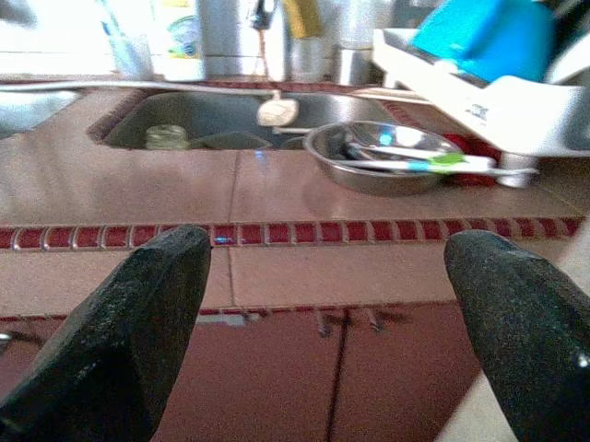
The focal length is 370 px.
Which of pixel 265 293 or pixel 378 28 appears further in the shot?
pixel 378 28

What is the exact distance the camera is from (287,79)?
697mm

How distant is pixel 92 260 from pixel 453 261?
237 millimetres

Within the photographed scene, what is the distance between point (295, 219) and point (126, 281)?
20.8cm

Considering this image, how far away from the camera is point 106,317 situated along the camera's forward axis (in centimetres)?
6.0

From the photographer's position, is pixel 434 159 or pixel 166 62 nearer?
pixel 434 159

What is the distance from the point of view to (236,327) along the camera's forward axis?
38.1cm

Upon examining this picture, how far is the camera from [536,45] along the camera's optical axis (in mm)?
329

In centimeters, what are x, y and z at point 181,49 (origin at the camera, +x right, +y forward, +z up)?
(-19.4, 64.1, 29.0)

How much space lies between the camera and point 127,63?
618 millimetres

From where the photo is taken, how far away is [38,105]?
653mm

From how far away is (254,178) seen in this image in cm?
32.5

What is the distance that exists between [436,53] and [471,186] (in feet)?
0.484

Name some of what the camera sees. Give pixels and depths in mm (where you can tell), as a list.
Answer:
- steel bowl [392,157]: 336 mm
- glass jar [165,136]

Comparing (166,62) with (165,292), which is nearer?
(165,292)

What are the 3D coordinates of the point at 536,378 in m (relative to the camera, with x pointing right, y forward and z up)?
(0.043, 0.066, -0.029)

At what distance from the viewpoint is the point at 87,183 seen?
12.15 inches

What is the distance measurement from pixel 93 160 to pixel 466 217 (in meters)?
0.336
